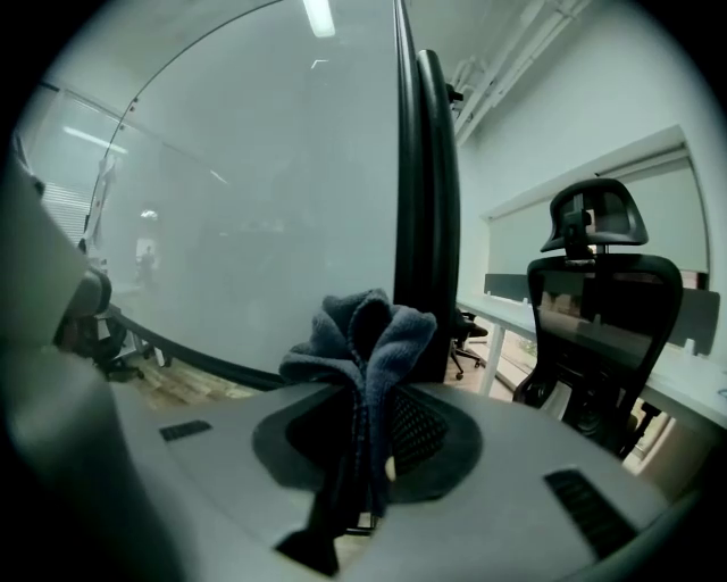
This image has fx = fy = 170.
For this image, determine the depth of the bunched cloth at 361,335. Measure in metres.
Roughly 0.105 m from the viewpoint.
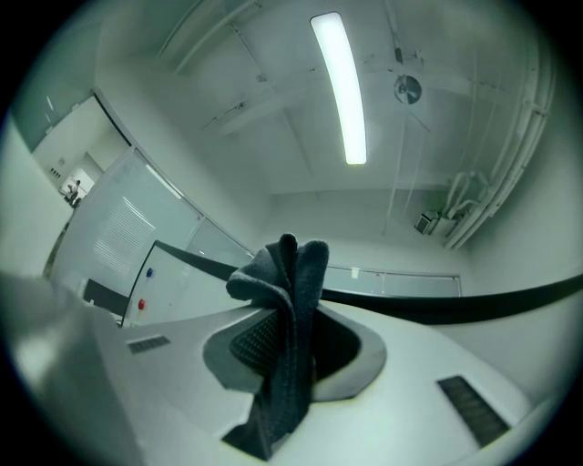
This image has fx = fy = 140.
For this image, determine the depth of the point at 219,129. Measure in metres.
Roughly 1.709 m from the viewpoint.
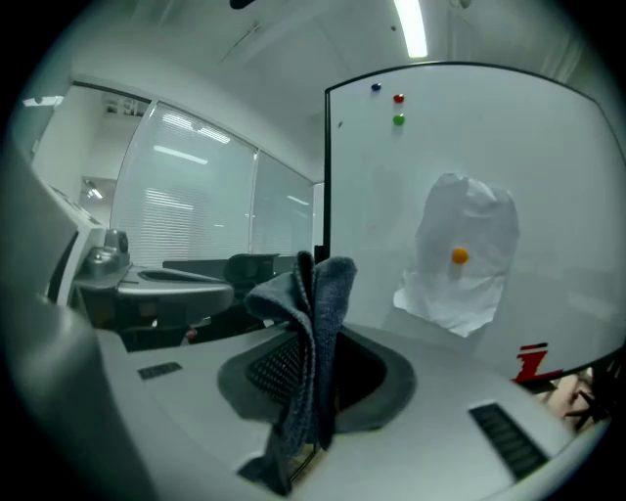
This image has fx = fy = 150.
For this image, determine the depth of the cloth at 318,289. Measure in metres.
Roughly 0.093 m from the viewpoint.
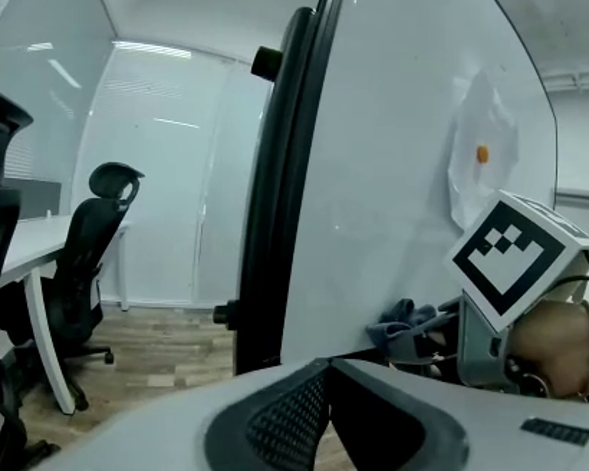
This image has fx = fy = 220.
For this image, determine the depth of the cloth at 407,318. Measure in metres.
Roughly 0.202 m from the viewpoint.
